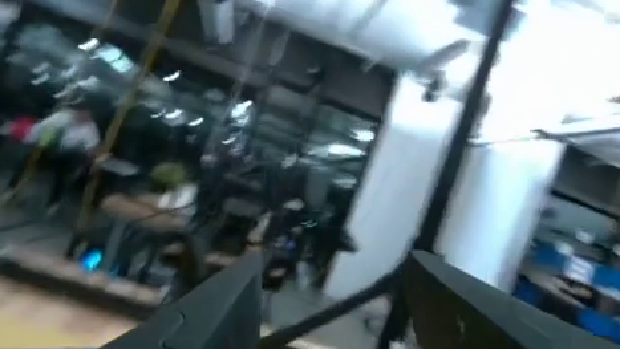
Query: Say the depth of the surface at (75, 64).
Result: 4.46 m
Query: What's nearer the camera in this picture, the surface at (497, 133) or the surface at (43, 215)?
Result: the surface at (43, 215)
Query: how about the surface at (202, 43), is it farther than 6.6 m from the camera
(yes/no)
Result: no
Query: Quick check: how far is the surface at (497, 133) from the surface at (360, 117)?
Result: 1.52 m
Query: How far does the camera sit from the surface at (531, 112)?
Result: 4.82 m
Query: camera to the surface at (360, 117) distance pls
Result: 4.97 m
